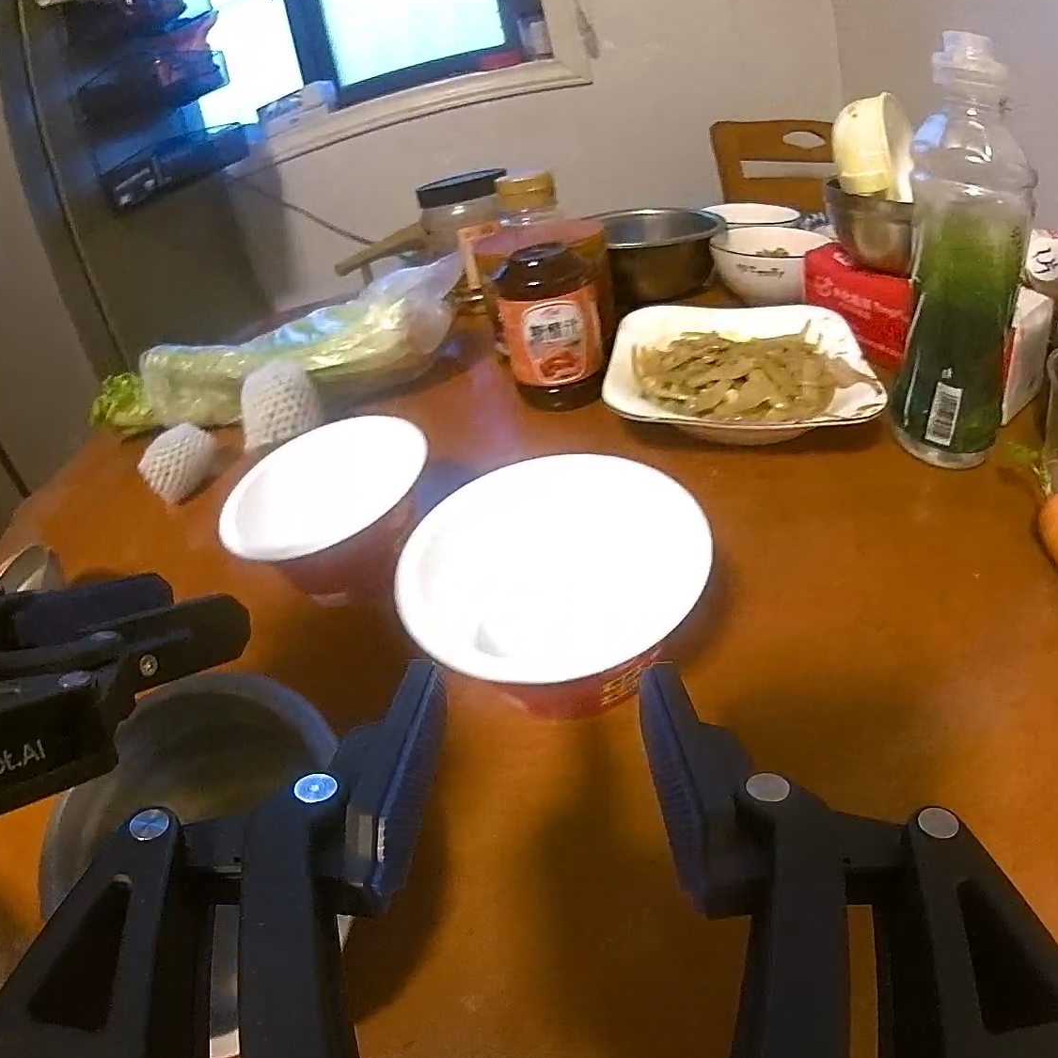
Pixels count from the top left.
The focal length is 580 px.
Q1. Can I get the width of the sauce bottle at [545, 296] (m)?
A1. Looks like 0.061 m.

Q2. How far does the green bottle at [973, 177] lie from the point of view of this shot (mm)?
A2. Maybe 172 mm.

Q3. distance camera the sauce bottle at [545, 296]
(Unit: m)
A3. 0.322 m.

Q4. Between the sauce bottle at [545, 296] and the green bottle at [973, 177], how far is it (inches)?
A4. That's roughly 9.6 in.

